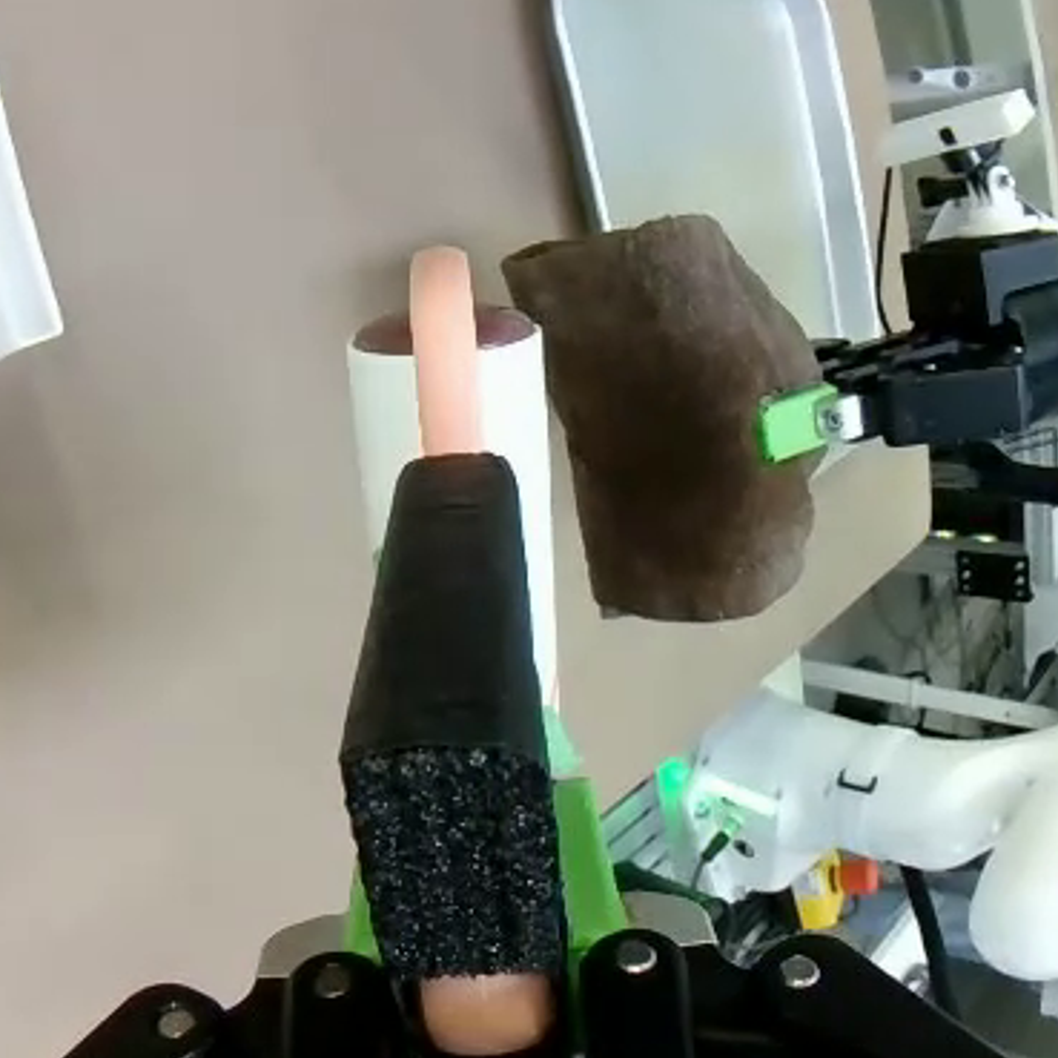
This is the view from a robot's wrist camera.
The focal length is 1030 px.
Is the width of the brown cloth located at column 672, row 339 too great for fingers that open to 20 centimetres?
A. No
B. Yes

A

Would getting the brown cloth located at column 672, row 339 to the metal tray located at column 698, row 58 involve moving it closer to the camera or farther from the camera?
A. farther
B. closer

A

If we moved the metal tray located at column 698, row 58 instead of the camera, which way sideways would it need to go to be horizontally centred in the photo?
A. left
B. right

A

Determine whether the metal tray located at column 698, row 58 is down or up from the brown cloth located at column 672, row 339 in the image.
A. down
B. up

B

